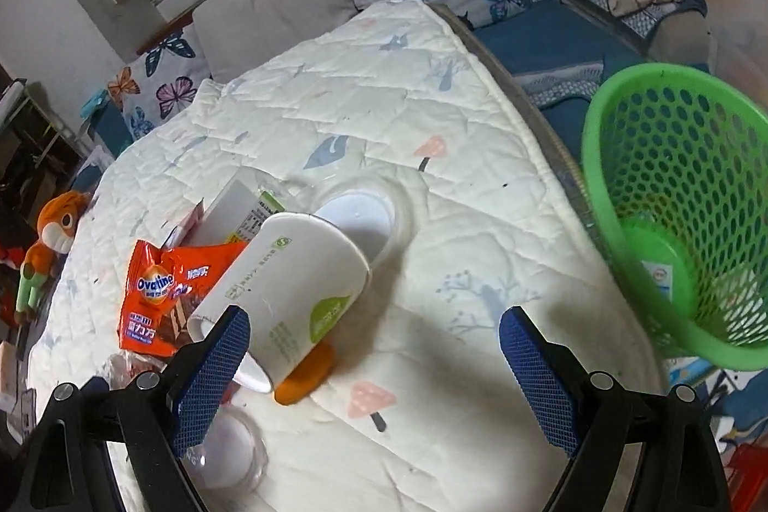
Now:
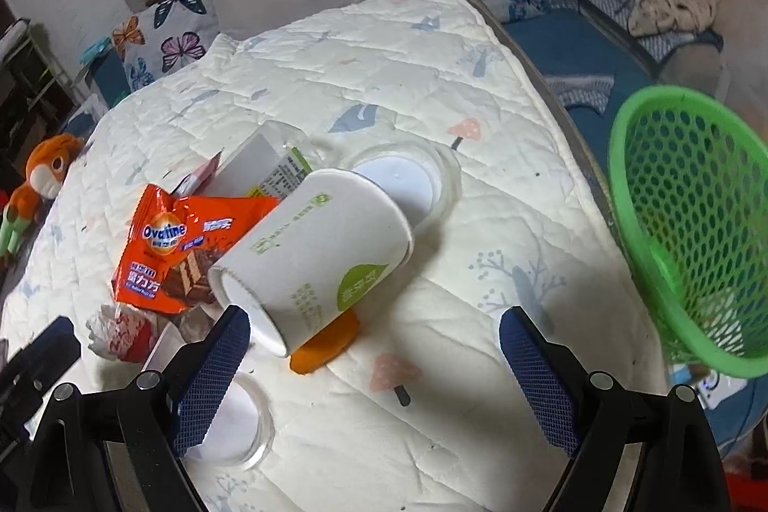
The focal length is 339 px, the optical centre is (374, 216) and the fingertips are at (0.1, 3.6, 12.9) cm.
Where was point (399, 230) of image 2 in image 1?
[357, 264]
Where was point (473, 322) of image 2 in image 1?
[444, 346]
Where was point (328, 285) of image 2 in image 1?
[299, 320]
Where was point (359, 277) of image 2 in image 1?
[326, 310]
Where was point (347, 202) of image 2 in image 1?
[305, 243]
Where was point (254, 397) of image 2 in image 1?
[247, 427]
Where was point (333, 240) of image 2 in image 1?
[297, 280]
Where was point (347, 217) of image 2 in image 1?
[307, 257]
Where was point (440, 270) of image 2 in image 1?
[408, 296]
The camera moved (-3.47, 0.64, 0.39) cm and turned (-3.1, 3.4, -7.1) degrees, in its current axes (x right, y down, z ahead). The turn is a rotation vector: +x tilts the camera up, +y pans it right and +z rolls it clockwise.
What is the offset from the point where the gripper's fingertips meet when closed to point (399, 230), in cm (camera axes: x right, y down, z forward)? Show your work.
In image 1: (357, 264)
Lens distortion: small
Without the rotation = (357, 264) rotated by (3.1, -3.4, 7.1) degrees = (332, 242)
Shift in x = 332 - 399 = -67 px
Pixels from centre = 332 - 374 = -42 px
Depth = (focal length * move right - pixels from centre * move ahead) / shift = (339 * (-3.47) - (-42) * 0.39) / (-67) = (-1176.33 - (-16.38)) / (-67) = -1159.95 / (-67) = 17.3 cm
Right of the camera = (x - centre x) * depth / focal length = (399 - 374) * 17.3 / 339 = 1.3 cm
Down from the camera = (y - centre y) * depth / focal length = (230 - 216) * 17.3 / 339 = 0.7 cm
Offset = (right, down, depth) - fingertips = (1.3, 0.7, 17.3) - (0.1, 3.6, 12.9) = (1.2, -2.9, 4.4) cm
Between the fingers? no
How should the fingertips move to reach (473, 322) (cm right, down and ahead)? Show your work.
In image 1: (444, 346)
Lens distortion: small
Without the rotation = (444, 346) rotated by (3.1, -3.4, 7.1) degrees = (407, 331)
Shift in x = 407 - 473 = -66 px
Pixels from centre = 407 - 374 = 33 px
Depth = (focal length * move right - pixels from centre * move ahead) / shift = (339 * (-3.47) - 33 * 0.39) / (-66) = (-1176.33 - 12.87) / (-66) = -1189.2 / (-66) = 18.0 cm
Right of the camera ~ 5.7 cm
Down from the camera ~ 6.0 cm
Offset = (right, down, depth) - fingertips = (5.7, 6.0, 18.0) - (0.1, 3.6, 12.9) = (5.6, 2.4, 5.1) cm
Between the fingers? no
